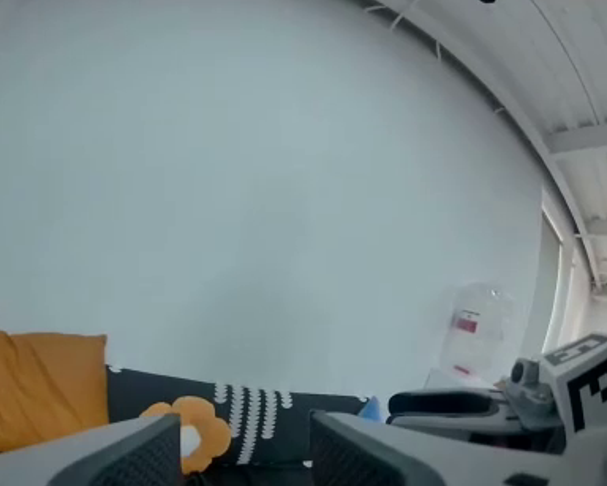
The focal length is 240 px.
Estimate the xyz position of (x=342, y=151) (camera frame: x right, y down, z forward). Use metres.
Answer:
(0.156, -0.358, 0.966)

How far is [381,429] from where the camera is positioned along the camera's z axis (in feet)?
0.22

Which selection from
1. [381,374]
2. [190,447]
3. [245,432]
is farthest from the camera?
[381,374]

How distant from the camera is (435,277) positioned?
1.11 m

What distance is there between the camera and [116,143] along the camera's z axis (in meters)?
0.64

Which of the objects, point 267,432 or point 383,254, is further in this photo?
point 383,254

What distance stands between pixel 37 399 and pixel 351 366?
1088 mm

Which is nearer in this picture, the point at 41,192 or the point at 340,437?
the point at 340,437

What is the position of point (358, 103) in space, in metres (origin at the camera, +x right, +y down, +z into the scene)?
(0.248, -0.597, 1.027)

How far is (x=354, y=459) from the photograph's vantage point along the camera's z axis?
0.06 metres

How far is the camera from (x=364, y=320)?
0.94m

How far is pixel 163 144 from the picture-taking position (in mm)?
708

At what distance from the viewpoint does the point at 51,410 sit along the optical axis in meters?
0.30

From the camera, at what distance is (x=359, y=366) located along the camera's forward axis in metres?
0.91

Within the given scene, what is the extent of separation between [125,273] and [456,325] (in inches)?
56.92

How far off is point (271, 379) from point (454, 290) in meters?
1.00

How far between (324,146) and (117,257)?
83.5 centimetres

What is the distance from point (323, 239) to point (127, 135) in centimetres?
77.3

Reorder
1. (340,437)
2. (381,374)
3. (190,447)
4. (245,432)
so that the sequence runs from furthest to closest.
(381,374) > (245,432) > (190,447) > (340,437)

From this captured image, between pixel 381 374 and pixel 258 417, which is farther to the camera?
pixel 381 374

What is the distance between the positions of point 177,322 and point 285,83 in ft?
3.20

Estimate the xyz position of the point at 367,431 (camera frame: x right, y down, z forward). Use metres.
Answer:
(0.025, 0.061, 0.066)

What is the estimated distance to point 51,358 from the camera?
0.37 metres
